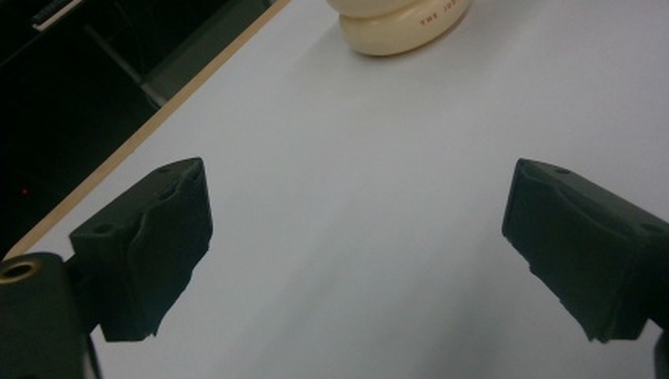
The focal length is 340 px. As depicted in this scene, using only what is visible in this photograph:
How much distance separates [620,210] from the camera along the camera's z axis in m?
0.068

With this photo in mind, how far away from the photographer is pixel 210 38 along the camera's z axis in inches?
66.02

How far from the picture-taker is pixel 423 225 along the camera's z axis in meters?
0.165

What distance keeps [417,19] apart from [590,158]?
142 mm

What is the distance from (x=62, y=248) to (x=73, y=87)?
1.316 meters

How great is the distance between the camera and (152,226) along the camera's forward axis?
71 millimetres

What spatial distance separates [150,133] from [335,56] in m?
0.257

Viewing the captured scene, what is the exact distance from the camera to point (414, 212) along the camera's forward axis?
172 millimetres

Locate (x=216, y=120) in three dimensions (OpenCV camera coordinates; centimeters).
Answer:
(-11.3, -6.6, 32.8)

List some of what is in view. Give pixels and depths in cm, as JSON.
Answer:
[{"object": "cream holder", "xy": [399, 29], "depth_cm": 23.6}]

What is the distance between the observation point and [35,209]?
4.022 ft

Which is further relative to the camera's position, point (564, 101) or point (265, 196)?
point (265, 196)

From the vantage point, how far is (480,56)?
22.1 cm

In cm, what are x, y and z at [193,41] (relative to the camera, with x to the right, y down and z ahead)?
(-67.2, -70.4, 162.1)

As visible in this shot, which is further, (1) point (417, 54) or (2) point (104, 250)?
(1) point (417, 54)

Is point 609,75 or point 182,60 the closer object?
point 609,75

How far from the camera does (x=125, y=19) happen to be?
4.621 ft

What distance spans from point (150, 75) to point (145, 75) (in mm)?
21
